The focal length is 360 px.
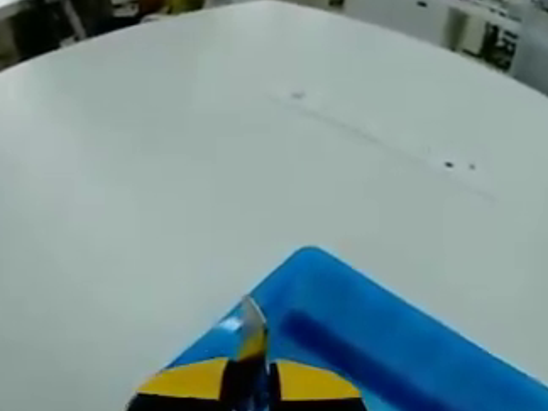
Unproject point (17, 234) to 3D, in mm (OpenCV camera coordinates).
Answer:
(-199, 26, 227)

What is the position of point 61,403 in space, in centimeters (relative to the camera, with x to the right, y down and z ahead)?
(-11.2, 11.0, 14.7)

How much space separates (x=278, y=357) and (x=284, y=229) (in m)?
0.104

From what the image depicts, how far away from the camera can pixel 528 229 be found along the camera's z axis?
0.290 meters

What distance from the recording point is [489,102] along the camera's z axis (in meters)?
0.525

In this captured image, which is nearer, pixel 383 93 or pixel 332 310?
pixel 332 310

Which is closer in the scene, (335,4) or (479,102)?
(479,102)

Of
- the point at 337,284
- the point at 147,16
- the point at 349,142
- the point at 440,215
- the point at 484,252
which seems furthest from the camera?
the point at 147,16

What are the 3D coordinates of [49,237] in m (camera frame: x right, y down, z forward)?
(-0.168, 0.027, 0.232)

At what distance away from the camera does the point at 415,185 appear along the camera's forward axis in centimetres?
32.3

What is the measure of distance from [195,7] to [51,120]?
149.7 centimetres

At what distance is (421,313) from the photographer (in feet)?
0.512

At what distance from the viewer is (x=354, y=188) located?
309mm

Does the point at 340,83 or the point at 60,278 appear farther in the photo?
the point at 340,83

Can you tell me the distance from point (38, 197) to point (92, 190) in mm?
52

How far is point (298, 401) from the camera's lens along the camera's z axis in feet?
0.258

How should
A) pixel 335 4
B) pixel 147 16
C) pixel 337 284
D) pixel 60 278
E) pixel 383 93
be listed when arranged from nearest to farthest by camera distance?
pixel 337 284 < pixel 60 278 < pixel 383 93 < pixel 147 16 < pixel 335 4

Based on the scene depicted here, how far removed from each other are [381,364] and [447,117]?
0.384 m

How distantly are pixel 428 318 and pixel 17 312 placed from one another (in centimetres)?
24.0

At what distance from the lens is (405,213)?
0.291 metres

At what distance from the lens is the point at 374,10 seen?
2.223 meters

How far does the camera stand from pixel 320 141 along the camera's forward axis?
363 millimetres

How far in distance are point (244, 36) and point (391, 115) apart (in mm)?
362
